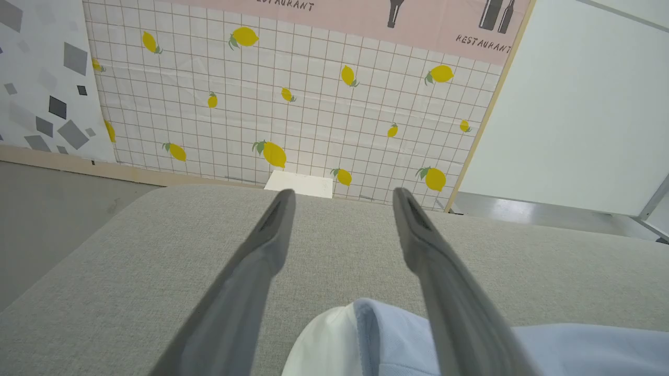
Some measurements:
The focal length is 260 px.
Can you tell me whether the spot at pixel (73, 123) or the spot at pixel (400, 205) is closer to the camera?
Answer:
the spot at pixel (400, 205)
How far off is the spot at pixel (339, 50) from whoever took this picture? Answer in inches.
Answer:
29.5 inches
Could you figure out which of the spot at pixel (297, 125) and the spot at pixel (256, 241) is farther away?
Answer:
the spot at pixel (297, 125)
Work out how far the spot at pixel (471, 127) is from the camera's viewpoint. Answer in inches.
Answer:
33.6 inches
